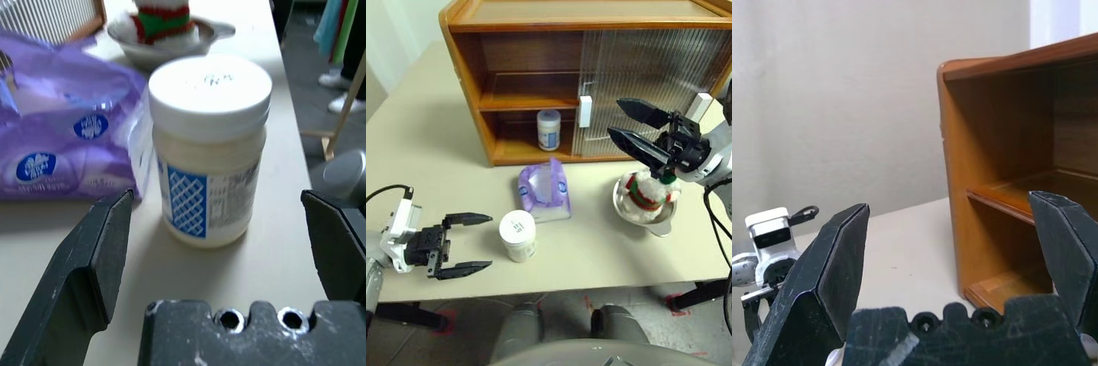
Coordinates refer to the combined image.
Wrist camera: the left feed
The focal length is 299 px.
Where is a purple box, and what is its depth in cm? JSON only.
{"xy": [49, 144], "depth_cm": 17.5}
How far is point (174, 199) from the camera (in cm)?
14.8
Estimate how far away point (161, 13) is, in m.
0.33
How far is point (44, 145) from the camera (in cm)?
17.5
